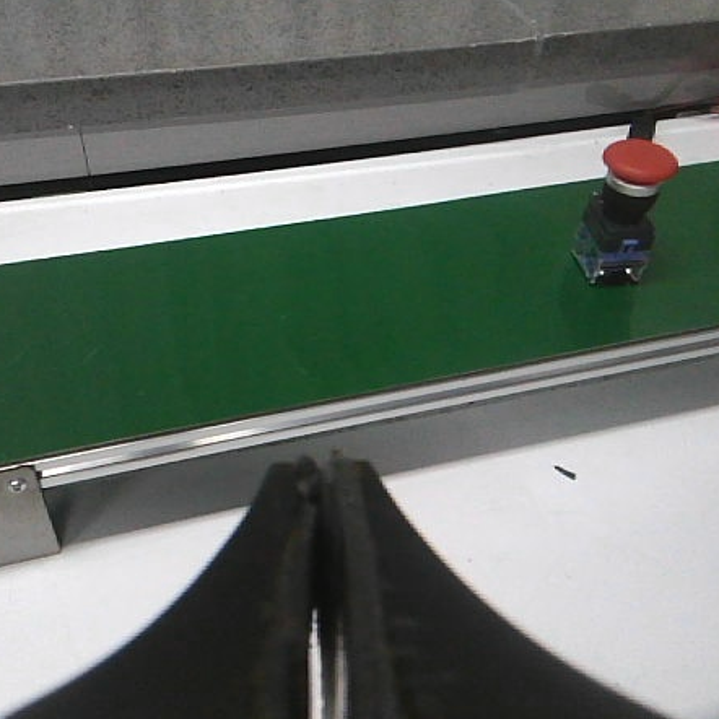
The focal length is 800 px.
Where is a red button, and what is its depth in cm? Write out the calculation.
Pixel: (640, 163)
Opposite edges: (605, 161), (677, 161)
Size in the image = 677 - 605 = 72 px
Real size ≈ 3.6 cm
Distance from the camera = focal length × real size / size in the image = 800 × 3.6 / 72 = 40.0 cm
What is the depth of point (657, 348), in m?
0.427
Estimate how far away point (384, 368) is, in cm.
40.4
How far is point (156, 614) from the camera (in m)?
0.378
